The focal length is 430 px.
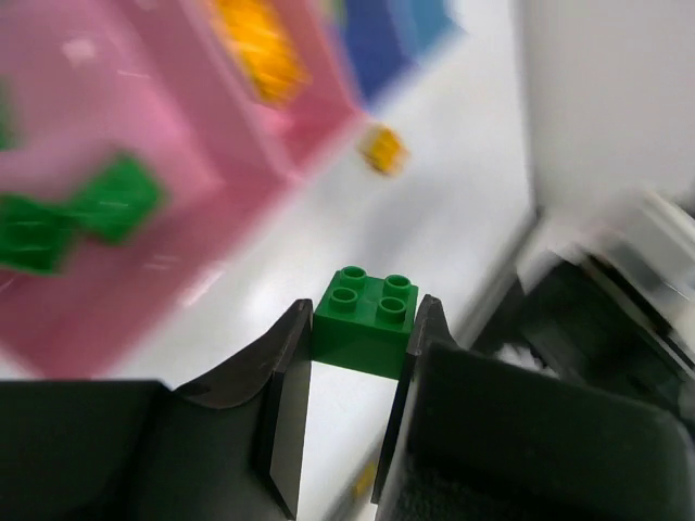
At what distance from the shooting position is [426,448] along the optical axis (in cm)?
3.4

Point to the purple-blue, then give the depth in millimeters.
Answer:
[375,42], 320 millimeters

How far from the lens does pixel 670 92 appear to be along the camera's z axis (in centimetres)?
60.8

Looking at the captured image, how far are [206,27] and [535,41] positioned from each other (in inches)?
23.56

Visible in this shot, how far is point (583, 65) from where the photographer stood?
653mm

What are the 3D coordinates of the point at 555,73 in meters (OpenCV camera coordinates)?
(0.336, -0.309, 0.682)

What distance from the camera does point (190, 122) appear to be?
0.824ft

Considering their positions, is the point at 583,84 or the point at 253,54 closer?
the point at 253,54

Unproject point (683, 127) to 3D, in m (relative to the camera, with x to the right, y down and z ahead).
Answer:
(0.495, -0.202, 0.621)

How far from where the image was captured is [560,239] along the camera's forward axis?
84.7 centimetres

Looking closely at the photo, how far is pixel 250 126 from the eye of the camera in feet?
0.75

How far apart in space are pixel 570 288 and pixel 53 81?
10.76 inches

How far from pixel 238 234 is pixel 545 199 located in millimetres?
742

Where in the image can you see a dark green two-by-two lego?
[365, 330]

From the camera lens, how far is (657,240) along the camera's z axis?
0.560 ft

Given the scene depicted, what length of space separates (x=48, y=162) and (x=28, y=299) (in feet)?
0.22

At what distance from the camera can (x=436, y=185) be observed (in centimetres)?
47.6

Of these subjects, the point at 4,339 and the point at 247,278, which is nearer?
the point at 4,339

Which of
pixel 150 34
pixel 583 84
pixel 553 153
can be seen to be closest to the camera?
pixel 150 34
